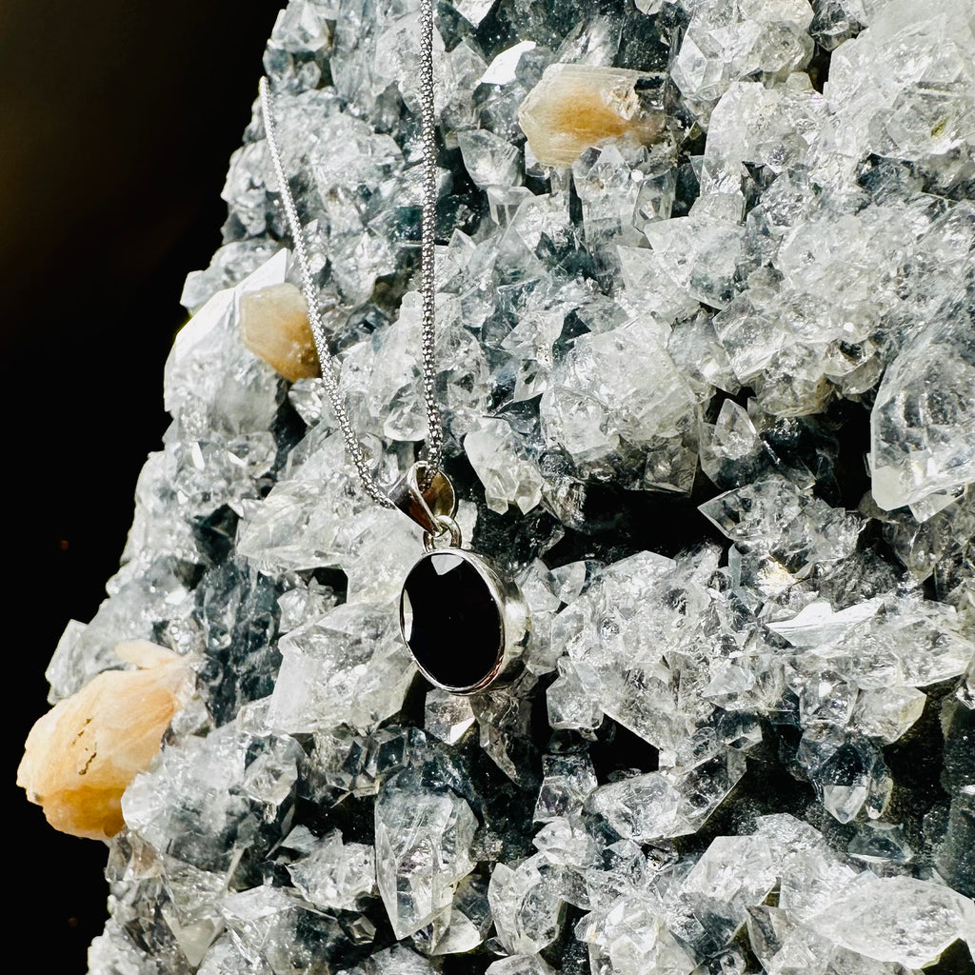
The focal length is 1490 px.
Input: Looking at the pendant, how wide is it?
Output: 10 mm.
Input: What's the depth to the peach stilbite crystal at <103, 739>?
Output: 150 mm.
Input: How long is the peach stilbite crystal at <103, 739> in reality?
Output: 21 mm.
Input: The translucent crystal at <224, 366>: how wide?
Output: 12 mm.
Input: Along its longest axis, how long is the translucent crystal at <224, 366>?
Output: 21 mm.
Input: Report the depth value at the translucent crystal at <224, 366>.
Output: 158 mm.
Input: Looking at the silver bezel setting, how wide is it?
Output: 11 mm.
